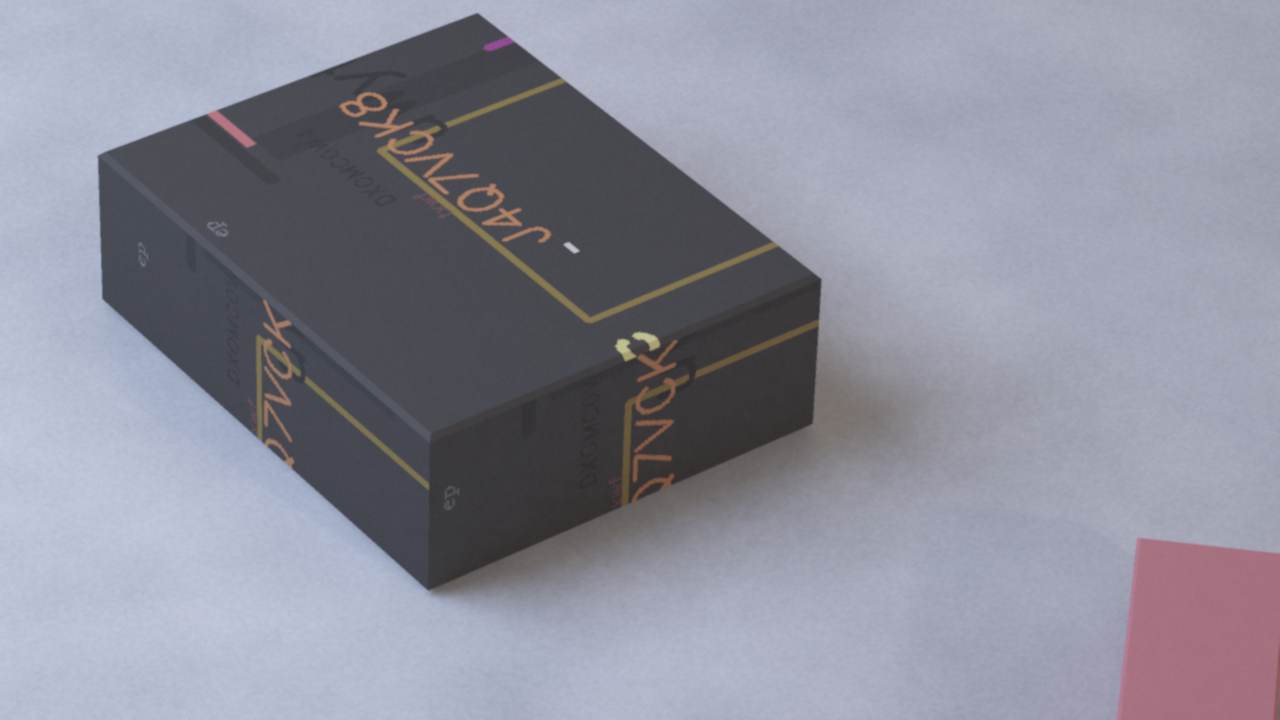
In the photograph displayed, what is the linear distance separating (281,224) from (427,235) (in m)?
0.021

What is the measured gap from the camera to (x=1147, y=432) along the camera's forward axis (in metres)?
0.809

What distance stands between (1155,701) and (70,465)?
16.3 cm

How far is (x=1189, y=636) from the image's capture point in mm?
745

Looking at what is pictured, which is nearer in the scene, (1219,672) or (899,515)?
(1219,672)

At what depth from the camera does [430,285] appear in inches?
30.96

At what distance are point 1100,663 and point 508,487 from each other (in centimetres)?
8.5

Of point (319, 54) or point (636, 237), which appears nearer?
point (636, 237)

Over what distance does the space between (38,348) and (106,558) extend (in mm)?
51

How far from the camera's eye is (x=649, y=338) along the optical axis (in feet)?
2.552

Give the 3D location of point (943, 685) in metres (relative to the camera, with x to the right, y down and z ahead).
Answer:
(0.041, 0.044, 0.762)

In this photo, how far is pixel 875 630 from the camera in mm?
771

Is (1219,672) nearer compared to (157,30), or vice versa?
(1219,672)

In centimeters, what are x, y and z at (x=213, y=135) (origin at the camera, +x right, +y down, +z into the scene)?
(-6.2, -3.3, 81.5)

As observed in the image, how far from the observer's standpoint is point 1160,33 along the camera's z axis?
35.24 inches

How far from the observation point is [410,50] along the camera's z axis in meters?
0.835

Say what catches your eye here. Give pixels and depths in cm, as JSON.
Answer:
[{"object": "box", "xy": [457, 296], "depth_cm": 78.4}]

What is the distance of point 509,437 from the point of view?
76.8cm
